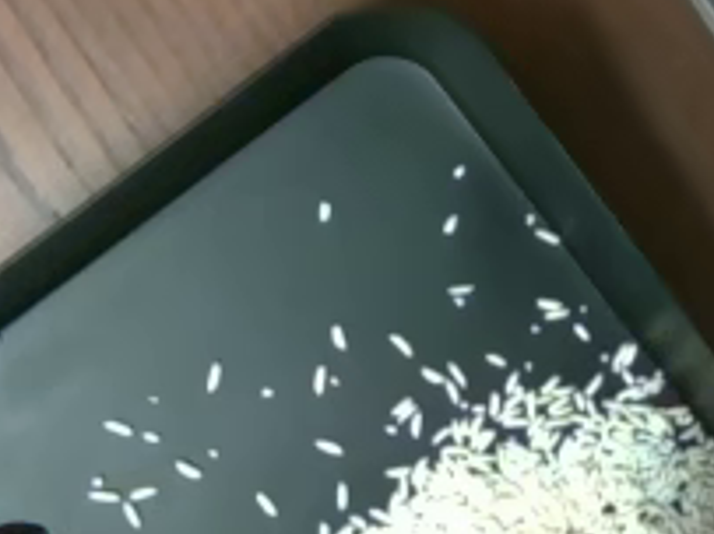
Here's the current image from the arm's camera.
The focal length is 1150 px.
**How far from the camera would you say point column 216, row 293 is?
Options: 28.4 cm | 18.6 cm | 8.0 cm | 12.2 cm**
28.4 cm

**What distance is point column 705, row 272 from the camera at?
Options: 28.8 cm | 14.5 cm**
28.8 cm

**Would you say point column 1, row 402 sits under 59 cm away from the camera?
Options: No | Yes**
Yes

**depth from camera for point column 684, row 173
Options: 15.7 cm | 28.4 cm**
28.4 cm

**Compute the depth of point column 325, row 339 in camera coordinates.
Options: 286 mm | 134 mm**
286 mm

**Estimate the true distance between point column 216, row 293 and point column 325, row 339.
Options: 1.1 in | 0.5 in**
1.1 in

